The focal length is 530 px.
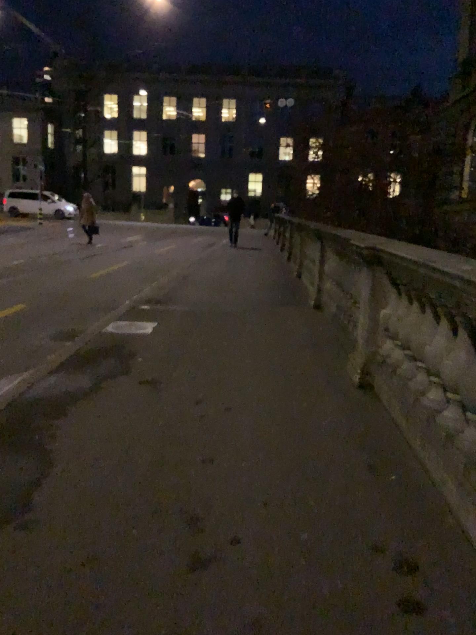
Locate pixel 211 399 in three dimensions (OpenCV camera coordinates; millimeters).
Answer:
(-181, 612, 3666)

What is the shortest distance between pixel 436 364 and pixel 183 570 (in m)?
1.61

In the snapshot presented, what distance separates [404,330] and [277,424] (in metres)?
1.03

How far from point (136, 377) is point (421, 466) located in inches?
88.8

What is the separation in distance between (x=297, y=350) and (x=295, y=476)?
2.38 meters

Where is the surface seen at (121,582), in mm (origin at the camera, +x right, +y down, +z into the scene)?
(-407, 959, 1873)

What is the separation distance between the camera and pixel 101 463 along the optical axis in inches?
108

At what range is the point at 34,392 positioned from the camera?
3818 mm

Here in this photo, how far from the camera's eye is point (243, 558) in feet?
6.60

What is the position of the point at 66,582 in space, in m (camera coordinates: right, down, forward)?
(-0.60, 0.96, 1.87)

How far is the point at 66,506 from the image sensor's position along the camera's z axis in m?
2.35

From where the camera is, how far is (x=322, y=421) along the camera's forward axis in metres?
3.28

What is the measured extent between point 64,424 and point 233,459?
1.12m

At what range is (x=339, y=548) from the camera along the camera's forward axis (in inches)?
81.7

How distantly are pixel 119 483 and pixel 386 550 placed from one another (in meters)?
1.25

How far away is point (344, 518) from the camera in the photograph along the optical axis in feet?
7.45

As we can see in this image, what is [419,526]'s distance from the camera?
2.22 metres

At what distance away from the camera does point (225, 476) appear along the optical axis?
262cm
